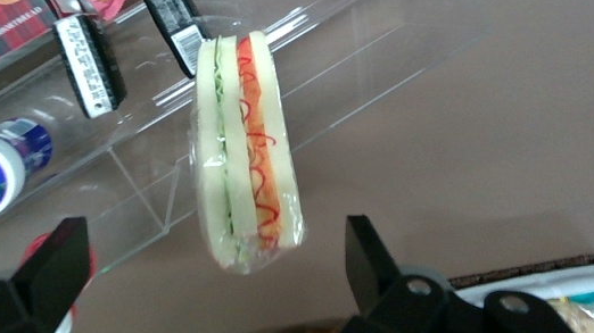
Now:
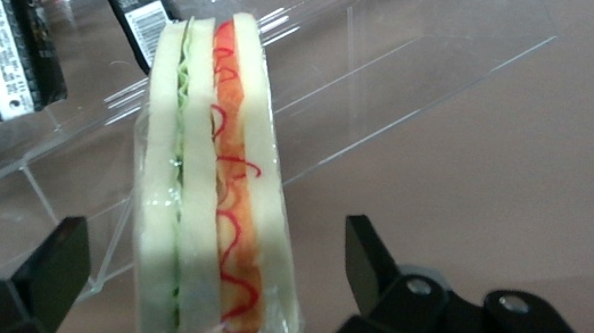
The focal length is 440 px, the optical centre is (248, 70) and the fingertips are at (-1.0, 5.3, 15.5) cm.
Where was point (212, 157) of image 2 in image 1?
[243, 134]
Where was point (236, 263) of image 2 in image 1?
[263, 196]
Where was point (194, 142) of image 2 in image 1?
[230, 125]
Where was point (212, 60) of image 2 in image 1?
[237, 67]
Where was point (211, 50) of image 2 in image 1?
[235, 60]
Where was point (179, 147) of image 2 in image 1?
[221, 128]
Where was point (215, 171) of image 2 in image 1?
[246, 143]
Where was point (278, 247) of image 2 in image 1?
[289, 186]
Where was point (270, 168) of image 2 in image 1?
[281, 139]
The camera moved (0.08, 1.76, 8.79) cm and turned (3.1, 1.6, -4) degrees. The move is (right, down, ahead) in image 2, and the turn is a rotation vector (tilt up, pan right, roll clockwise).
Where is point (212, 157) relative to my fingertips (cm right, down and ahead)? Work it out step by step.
Match in image 1: (243, 134)
Lens distortion: small, but there's too little parallax to triangulate reliably
Depth by eye ≈ 16.5 cm
Right of the camera = (x − centre x) × depth ÷ focal length = (212 − 248) × 16.5 ÷ 440 = -1.4 cm
Down from the camera = (y − centre y) × depth ÷ focal length = (157 − 70) × 16.5 ÷ 440 = 3.3 cm
From the fingertips = (right, down, depth) − fingertips = (-1.4, 3.3, 16.5) − (-1.0, 5.3, 15.5) = (-0.4, -2.0, 1.0) cm
Between the fingers? no
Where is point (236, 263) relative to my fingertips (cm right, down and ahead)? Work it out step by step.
Match in image 1: (263, 196)
Lens distortion: small
With the camera's turn undone = (263, 196) rotated by (-3.1, -1.6, 4) degrees = (241, 222)
Disparity in y = 222 − 263 = -41 px
Pixels from centre = 222 − 70 = 152 px
Depth = (focal length × move down − pixels from centre × move ahead) ÷ disparity = (440 × 1.76 − 152 × 8.79) ÷ (-41) = (774.4 − 1336.08) ÷ (-41) = -561.68 ÷ (-41) = 13.7 cm
Right of the camera = (x − centre x) × depth ÷ focal length = (236 − 248) × 13.7 ÷ 440 = -0.4 cm
Down from the camera = (y − centre y) × depth ÷ focal length = (263 − 70) × 13.7 ÷ 440 = 6.0 cm
From the fingertips = (right, down, depth) − fingertips = (-0.4, 6.0, 13.7) − (-1.0, 5.3, 15.5) = (0.6, 0.7, -1.8) cm
Between the fingers? yes
